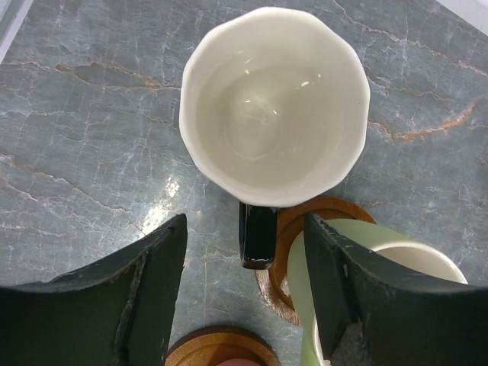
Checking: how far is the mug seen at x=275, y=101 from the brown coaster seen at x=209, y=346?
20.0 cm
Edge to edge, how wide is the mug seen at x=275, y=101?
8.1 cm
